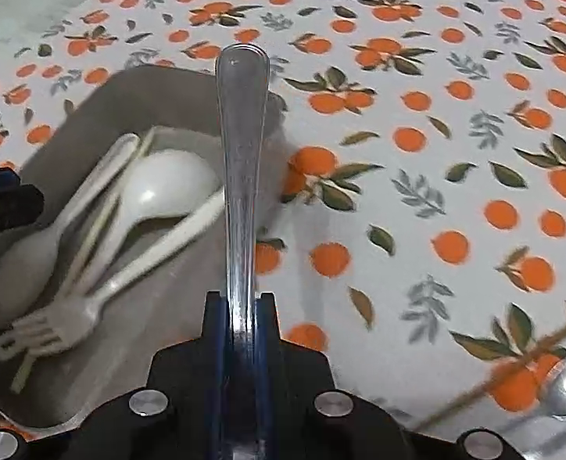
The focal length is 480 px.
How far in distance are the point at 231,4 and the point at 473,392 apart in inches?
15.17

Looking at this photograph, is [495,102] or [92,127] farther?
[495,102]

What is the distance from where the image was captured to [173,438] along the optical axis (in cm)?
7.6

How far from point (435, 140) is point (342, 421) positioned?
256 millimetres

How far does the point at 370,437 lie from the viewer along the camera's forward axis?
0.07m

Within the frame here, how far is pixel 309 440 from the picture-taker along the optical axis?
0.258ft

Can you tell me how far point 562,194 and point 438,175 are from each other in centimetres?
8.5

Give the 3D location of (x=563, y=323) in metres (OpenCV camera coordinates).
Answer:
(0.149, 0.052, 0.222)

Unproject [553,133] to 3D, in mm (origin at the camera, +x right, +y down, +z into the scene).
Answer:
(192, -63, 297)

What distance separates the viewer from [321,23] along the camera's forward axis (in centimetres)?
38.9

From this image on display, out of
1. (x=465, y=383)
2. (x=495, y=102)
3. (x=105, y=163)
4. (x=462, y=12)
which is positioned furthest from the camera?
(x=462, y=12)

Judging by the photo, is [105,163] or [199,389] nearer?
[199,389]

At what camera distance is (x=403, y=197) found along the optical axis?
0.28 metres

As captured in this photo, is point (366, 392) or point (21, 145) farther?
point (21, 145)

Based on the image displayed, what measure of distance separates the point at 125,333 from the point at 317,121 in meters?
0.18

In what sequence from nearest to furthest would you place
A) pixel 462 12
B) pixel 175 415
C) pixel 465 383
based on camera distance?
1. pixel 175 415
2. pixel 465 383
3. pixel 462 12

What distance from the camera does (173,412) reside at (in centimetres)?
7.8

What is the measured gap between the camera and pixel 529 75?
0.33m

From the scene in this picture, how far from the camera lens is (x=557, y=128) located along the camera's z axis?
0.30 m

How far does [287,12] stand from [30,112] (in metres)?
0.24

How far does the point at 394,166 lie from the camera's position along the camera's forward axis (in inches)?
11.43

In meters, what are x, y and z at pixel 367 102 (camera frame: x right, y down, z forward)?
(0.060, -0.088, 0.325)

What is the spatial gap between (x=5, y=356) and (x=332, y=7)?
0.38 m
